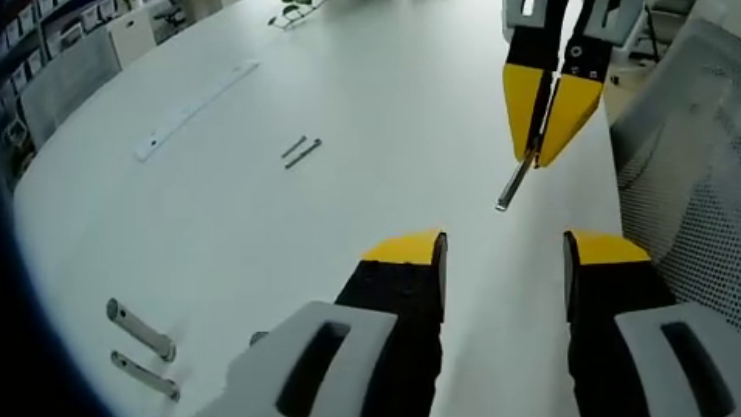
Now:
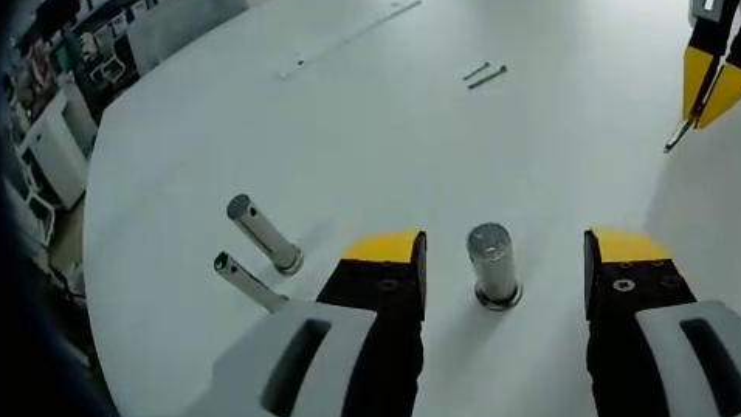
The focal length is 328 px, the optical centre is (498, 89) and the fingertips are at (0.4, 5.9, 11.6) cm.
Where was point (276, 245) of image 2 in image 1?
[152, 339]
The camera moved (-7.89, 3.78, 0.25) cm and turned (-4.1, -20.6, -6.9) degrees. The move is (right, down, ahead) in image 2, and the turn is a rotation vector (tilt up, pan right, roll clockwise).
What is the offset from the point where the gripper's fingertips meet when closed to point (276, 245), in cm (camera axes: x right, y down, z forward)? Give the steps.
In image 1: (152, 339)
Lens distortion: too large to triangulate
Depth ≈ 15.6 cm
Right of the camera ≈ -14.2 cm
Down from the camera ≈ 9.9 cm
Offset = (right, down, depth) - fingertips = (-14.2, 9.9, 15.6) - (0.4, 5.9, 11.6) = (-14.6, 4.0, 4.0) cm
Between the fingers? no
